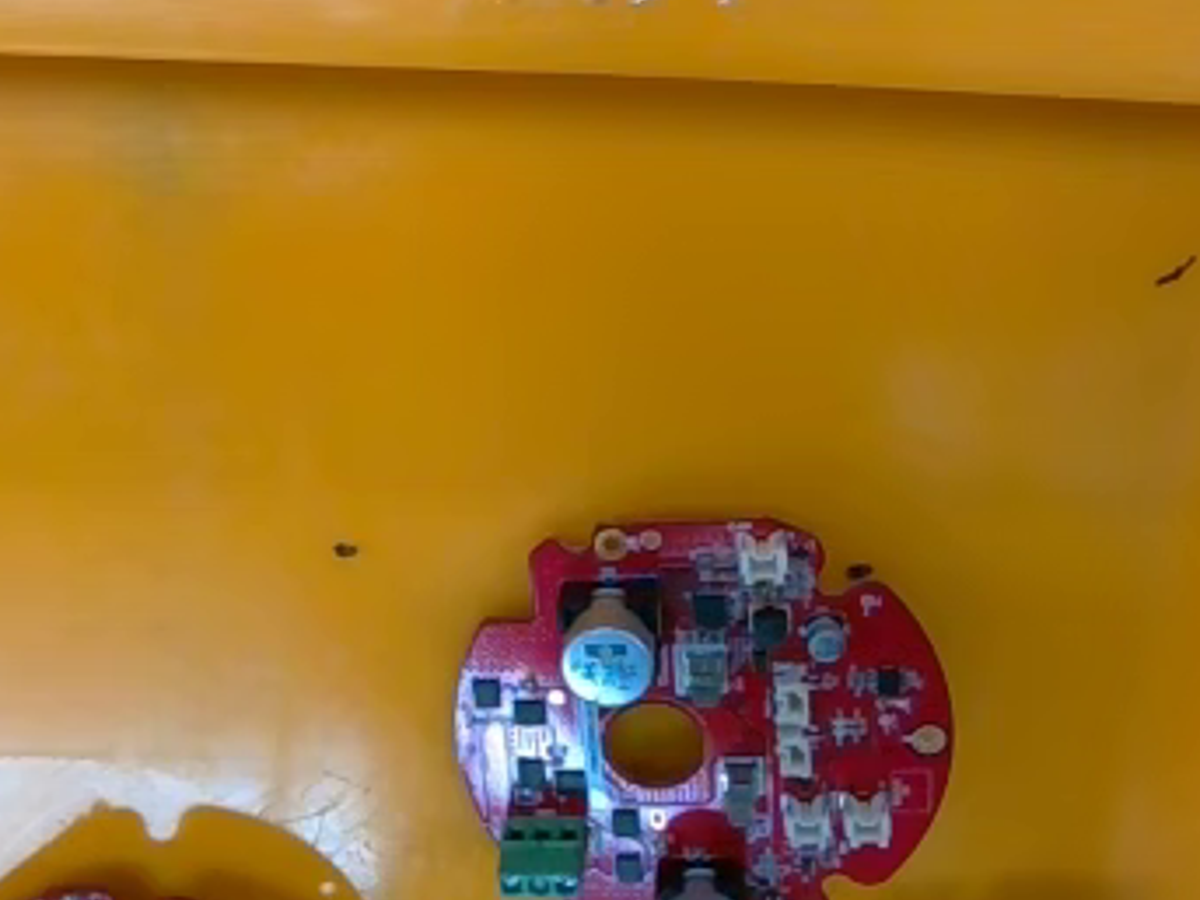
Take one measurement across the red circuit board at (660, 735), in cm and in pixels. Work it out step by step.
Physical size ≈ 9.1 cm
Endpoints: (456, 735), (949, 735)
Size in the image = 949 - 456 = 493 px
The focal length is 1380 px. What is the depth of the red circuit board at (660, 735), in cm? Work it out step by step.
Depth = focal length × physical size / size in the image = 1380 × 9.1 / 493 = 25.5 cm
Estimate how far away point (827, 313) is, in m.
0.237
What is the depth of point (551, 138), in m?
0.224
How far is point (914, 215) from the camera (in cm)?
23.2
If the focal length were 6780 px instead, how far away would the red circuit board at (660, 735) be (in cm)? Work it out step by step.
Depth = focal length × physical size / size in the image = 6780 × 9.1 / 493 = 125.1 cm
